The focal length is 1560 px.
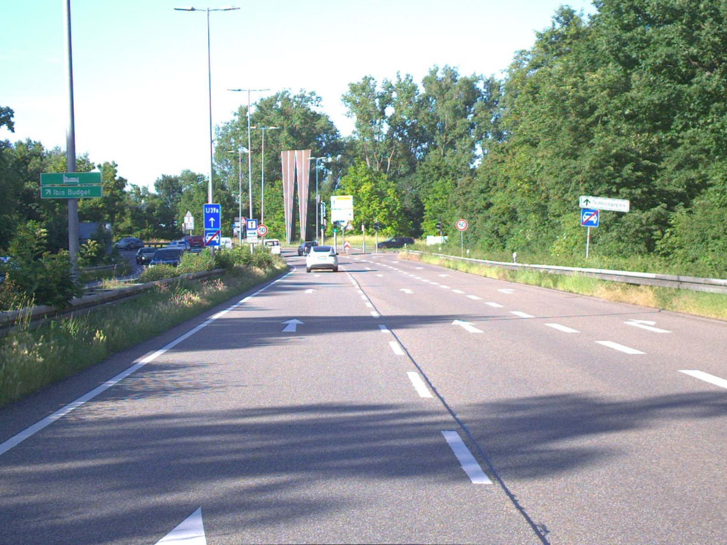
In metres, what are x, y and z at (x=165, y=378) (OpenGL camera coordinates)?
(-2.28, -1.21, -17.90)

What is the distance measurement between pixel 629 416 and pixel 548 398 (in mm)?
1667

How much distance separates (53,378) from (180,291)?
17323mm

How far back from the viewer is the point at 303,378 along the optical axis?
58.9 ft

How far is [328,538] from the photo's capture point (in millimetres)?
8185

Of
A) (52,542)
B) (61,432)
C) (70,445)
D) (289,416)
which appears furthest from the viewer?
(289,416)

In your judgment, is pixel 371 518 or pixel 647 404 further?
pixel 647 404

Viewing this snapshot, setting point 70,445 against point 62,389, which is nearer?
point 70,445

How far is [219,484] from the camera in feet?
32.6

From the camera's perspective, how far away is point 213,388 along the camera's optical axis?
16.7m

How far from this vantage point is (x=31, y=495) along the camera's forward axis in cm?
945

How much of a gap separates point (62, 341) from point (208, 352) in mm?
3074

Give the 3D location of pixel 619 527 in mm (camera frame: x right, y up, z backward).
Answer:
(1400, -1389, -8555)

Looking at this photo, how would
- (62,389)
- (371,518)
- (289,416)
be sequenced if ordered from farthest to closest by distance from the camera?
1. (62,389)
2. (289,416)
3. (371,518)

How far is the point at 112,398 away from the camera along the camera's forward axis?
1529 cm

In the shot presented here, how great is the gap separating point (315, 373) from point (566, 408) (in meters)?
4.45

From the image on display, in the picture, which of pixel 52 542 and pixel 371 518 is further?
pixel 371 518

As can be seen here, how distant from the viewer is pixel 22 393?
15161mm

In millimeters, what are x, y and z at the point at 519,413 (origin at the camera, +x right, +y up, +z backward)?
(1431, -1291, -14301)

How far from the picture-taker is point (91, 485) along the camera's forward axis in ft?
32.4

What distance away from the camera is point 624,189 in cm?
6653

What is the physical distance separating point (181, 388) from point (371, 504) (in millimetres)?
7798

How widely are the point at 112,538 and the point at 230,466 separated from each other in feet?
8.55
